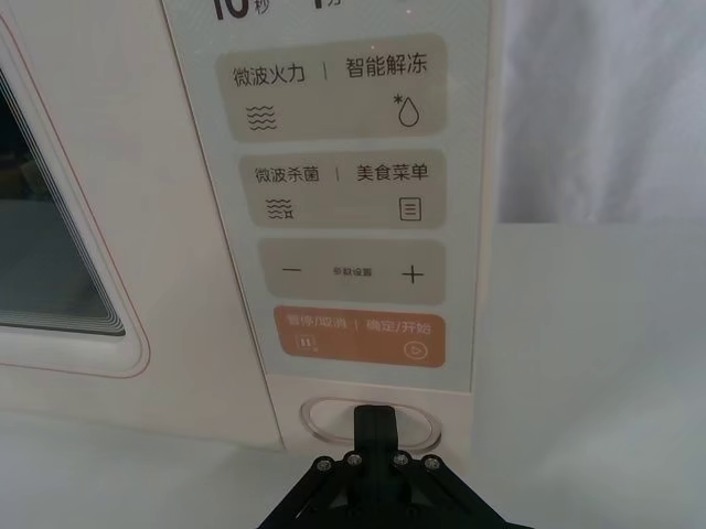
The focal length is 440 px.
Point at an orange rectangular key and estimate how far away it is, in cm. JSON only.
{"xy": [361, 336], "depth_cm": 14.9}
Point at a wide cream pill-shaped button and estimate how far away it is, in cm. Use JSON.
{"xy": [332, 419], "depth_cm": 17.7}
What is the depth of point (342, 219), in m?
0.126
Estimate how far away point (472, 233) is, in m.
0.122
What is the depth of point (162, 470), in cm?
21.1
